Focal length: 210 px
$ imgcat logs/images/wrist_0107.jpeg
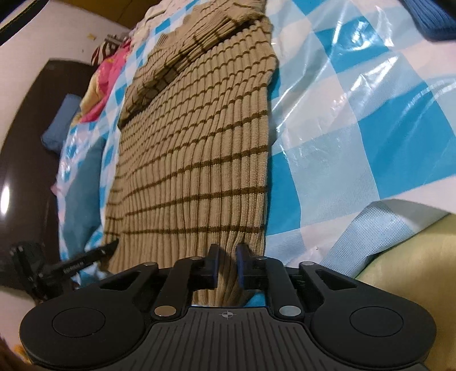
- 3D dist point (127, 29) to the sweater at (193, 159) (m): 2.57
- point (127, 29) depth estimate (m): 1.61
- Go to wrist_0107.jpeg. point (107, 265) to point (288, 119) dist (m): 0.31
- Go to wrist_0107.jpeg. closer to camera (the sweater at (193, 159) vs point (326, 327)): point (326, 327)
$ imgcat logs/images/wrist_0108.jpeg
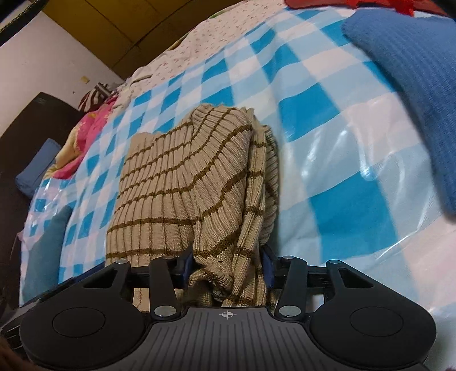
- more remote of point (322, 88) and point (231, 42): point (231, 42)
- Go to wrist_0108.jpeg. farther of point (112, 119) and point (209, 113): point (112, 119)
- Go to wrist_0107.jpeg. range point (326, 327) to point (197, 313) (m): 0.04
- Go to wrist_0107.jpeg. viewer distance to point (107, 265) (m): 0.28
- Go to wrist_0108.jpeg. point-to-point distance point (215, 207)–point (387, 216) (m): 0.11
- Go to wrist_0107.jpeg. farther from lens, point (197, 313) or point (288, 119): point (288, 119)
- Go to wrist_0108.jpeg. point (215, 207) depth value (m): 0.12
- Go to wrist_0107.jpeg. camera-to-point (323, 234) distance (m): 0.11
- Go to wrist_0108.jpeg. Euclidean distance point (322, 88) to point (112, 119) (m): 0.60
